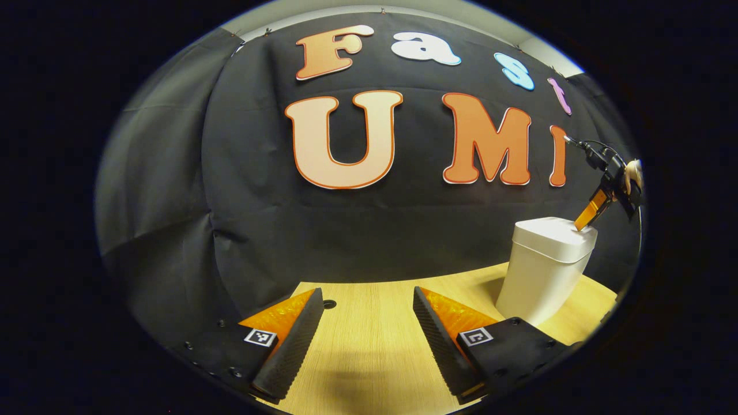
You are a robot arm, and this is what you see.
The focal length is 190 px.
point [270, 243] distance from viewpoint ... 50.3 cm
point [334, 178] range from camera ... 47.2 cm
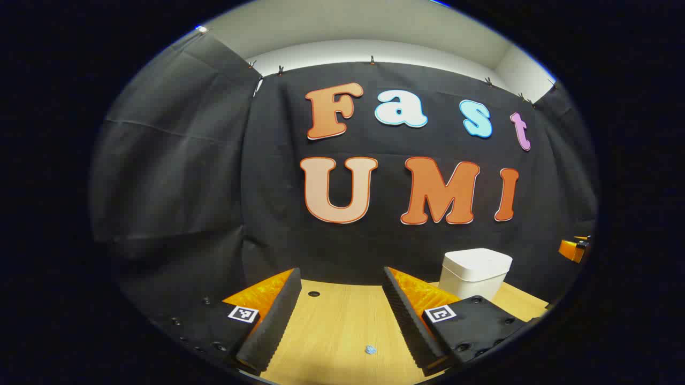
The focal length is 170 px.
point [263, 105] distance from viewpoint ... 65.9 cm
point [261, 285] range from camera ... 10.4 cm
